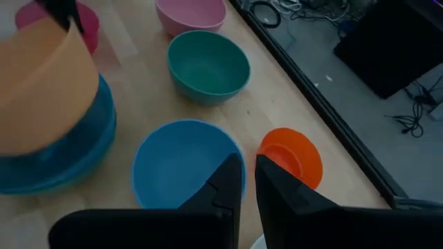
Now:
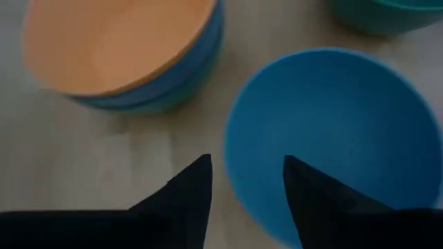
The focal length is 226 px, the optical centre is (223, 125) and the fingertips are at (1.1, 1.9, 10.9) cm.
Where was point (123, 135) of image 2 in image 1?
[32, 212]
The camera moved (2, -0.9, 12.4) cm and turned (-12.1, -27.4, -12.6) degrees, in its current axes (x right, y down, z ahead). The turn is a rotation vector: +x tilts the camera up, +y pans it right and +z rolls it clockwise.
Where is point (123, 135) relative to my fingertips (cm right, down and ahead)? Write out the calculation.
Same point in image 1: (32, 212)
Lens distortion: small
With the camera's turn undone = (32, 212) rotated by (12.1, 27.4, 12.6) degrees = (169, 125)
Shift in x = 169 - 123 = 46 px
Pixels from centre = 169 - 223 = -54 px
Depth = (focal length * move right - pixels from centre * move ahead) / shift = (226 * 2 - (-54) * 12.4) / 46 = (452 - (-669.6)) / 46 = 1121.6 / 46 = 24.4 cm
Right of the camera = (x - centre x) * depth / focal length = (123 - 223) * 24.4 / 226 = -10.8 cm
Down from the camera = (y - centre y) * depth / focal length = (135 - 125) * 24.4 / 226 = 1.1 cm
Offset = (right, down, depth) - fingertips = (-10.8, 1.1, 24.4) - (1.1, 1.9, 10.9) = (-11.9, -0.8, 13.5) cm
Between the fingers? no
